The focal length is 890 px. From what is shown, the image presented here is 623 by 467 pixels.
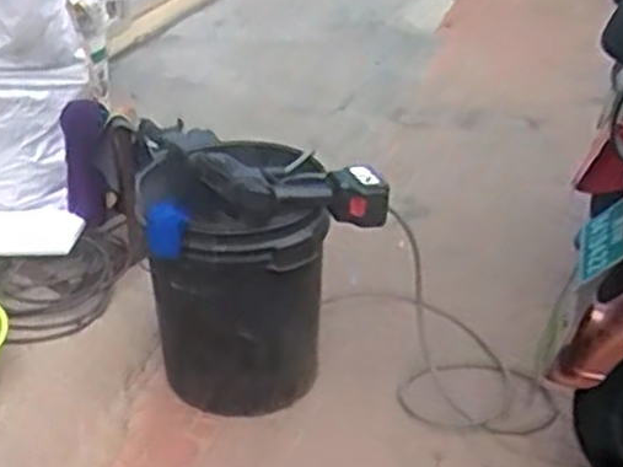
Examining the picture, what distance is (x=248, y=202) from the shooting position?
4.857 feet

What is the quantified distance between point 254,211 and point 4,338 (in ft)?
2.023

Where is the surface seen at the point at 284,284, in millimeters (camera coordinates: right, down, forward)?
(-48, 88, 1529)

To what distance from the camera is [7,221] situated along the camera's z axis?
2153 mm

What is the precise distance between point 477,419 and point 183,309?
1.900 feet

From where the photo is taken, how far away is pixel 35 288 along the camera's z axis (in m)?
1.963

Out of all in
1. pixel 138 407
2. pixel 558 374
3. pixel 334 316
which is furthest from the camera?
pixel 334 316

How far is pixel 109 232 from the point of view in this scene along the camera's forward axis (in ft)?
6.641

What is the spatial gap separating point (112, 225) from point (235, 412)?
1.958 ft

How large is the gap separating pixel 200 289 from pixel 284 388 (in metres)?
0.282

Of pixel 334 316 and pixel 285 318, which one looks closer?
pixel 285 318

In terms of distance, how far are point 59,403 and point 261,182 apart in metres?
0.578

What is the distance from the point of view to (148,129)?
1.858m

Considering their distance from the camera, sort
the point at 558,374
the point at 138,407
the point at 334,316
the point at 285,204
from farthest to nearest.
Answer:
the point at 334,316 > the point at 138,407 > the point at 285,204 > the point at 558,374

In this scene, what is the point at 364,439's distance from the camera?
164.5 centimetres

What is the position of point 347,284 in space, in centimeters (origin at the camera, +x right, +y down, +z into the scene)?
(7.8, 11.6, 204.1)

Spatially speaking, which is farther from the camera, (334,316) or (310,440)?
(334,316)

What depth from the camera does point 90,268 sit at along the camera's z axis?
1.993 metres

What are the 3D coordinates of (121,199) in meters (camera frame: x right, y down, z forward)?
(-0.435, -0.077, 2.003)

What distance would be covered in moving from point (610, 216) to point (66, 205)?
1.219m

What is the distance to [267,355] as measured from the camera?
1592 mm

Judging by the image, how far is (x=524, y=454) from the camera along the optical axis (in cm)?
160.7
